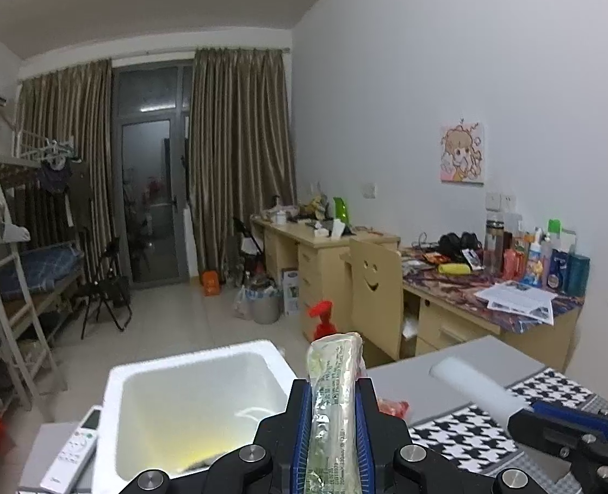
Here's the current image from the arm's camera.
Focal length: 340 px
Compute the depth of the spot at (281, 52) in camera coordinates.
3.63m

What is the distance between the camera and the spot at (211, 346)?
2.23m

what is distance of the spot at (178, 63) to the camera
3.32m

